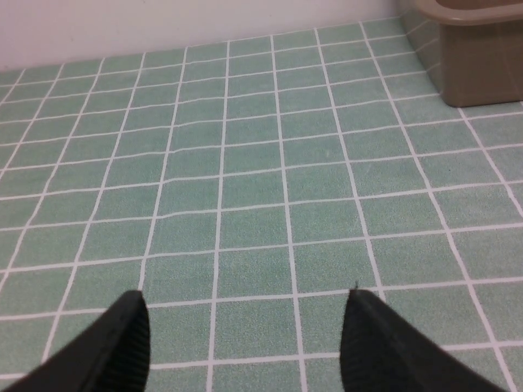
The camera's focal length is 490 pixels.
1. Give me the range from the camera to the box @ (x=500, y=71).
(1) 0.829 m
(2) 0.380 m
2
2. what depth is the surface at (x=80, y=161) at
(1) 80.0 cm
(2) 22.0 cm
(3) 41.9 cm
3
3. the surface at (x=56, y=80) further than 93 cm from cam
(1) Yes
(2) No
2
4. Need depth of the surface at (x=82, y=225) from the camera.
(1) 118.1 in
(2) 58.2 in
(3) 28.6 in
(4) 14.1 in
4
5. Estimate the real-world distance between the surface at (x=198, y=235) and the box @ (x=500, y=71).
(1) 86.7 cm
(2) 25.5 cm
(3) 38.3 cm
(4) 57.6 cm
2
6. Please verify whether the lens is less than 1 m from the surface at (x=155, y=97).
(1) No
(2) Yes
2
